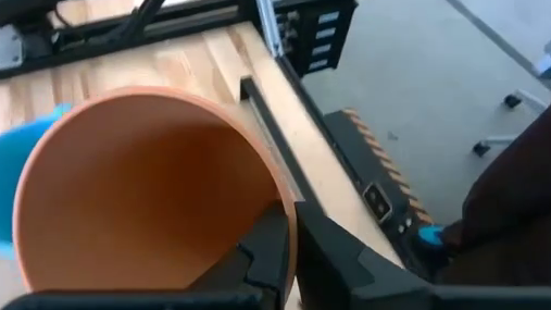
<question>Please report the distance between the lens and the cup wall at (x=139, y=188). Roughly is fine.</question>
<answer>Depth: 145 mm.</answer>
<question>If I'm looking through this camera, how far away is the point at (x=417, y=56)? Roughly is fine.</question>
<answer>That's 1997 mm.</answer>
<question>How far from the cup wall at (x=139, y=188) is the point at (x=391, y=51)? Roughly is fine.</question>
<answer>Just about 2070 mm.</answer>
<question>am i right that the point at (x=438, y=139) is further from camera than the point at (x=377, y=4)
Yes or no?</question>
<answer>no</answer>
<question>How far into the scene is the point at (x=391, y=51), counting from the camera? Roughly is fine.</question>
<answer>About 1999 mm from the camera.</answer>
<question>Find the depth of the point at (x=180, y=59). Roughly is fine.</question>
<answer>About 614 mm.</answer>
